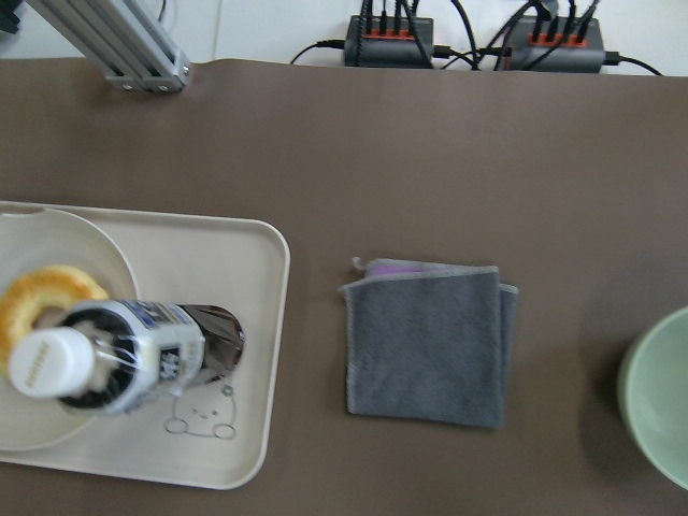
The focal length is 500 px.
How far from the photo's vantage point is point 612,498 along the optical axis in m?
0.38

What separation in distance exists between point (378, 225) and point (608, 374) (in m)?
0.22

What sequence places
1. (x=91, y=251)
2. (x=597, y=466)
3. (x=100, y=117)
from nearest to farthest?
(x=597, y=466) < (x=91, y=251) < (x=100, y=117)

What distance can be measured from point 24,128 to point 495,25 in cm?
49.3

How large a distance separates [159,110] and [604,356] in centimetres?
43.8

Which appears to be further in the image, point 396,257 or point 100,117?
point 100,117

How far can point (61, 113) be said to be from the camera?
46.1 centimetres

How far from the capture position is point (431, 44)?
0.52 meters

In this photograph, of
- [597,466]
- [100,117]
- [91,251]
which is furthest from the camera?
[100,117]

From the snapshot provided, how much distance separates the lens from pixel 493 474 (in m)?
0.39

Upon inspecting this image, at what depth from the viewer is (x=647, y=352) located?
37.5cm

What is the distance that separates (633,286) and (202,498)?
391mm

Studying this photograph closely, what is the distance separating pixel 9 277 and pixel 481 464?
0.43 metres

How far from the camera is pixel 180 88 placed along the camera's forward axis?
0.45m

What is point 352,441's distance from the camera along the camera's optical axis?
1.324 ft

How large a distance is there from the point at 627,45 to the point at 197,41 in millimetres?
475

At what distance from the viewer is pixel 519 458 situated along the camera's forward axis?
1.289ft

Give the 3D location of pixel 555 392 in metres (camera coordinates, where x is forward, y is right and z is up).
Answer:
(0.397, 0.168, -0.109)

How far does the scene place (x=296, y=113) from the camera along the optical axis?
445 mm

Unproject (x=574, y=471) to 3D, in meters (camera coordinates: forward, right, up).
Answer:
(0.389, 0.180, -0.168)

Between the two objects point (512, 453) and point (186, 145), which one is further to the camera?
point (186, 145)

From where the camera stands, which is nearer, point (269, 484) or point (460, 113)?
point (269, 484)

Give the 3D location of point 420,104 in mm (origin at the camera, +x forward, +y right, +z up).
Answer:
(438, 66, 134)
